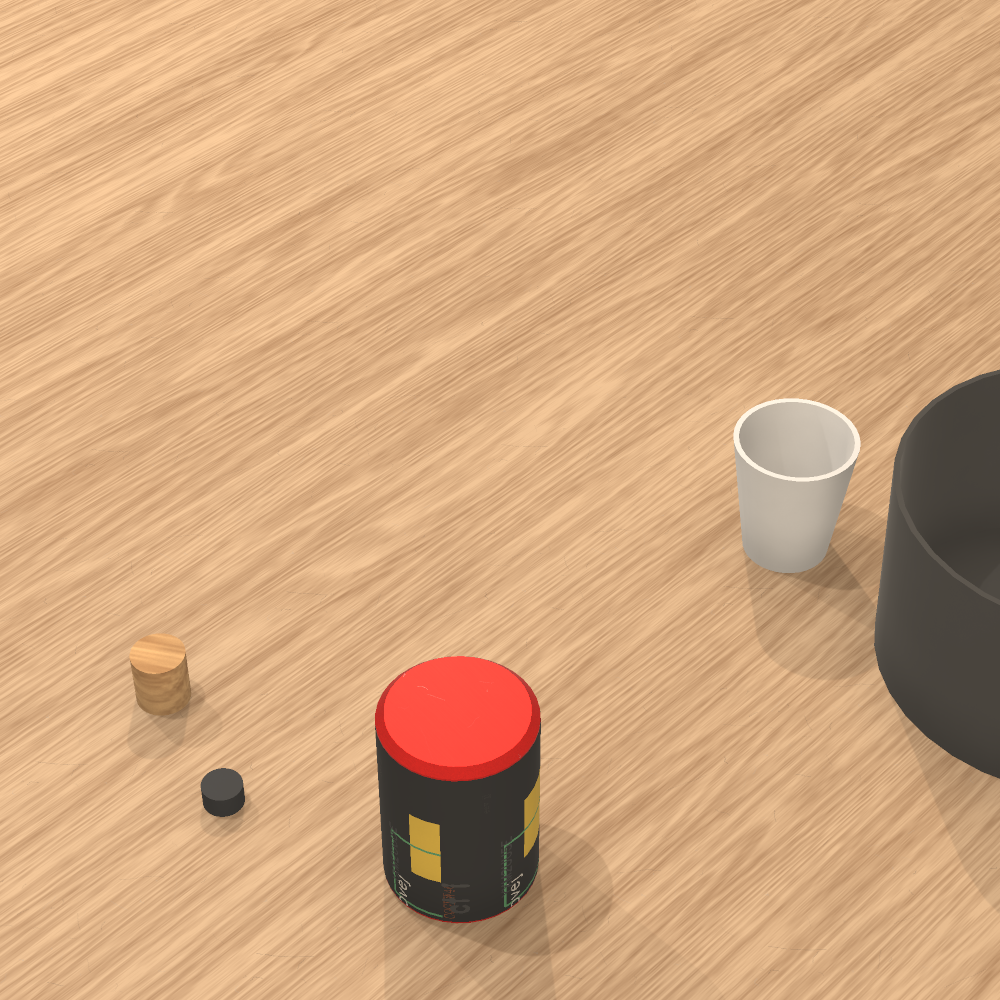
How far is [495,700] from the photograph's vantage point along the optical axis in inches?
39.65

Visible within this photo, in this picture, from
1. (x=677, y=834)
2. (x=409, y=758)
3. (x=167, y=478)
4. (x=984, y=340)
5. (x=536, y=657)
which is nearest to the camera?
(x=409, y=758)

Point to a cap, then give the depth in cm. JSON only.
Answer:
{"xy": [222, 792], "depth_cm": 109.5}

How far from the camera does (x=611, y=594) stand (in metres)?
1.21

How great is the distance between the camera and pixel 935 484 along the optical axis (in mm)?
1195

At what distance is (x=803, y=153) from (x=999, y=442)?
38.4cm

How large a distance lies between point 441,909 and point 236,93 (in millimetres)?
733

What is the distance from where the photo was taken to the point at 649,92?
1.58 meters

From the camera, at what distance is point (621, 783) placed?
3.657 ft

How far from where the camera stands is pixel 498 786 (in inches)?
38.92

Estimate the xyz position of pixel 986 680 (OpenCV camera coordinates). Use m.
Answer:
(0.233, 0.086, 1.079)

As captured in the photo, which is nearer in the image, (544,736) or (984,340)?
(544,736)

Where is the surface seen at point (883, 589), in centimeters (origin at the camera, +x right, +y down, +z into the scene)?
(19.5, 4.6, 114.8)

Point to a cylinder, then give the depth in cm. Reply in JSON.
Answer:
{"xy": [160, 674], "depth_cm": 112.8}

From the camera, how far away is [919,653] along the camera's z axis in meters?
1.11

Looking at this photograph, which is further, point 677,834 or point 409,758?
point 677,834

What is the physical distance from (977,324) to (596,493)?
284mm

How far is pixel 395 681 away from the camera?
3.335ft

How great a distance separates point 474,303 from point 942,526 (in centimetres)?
34.0
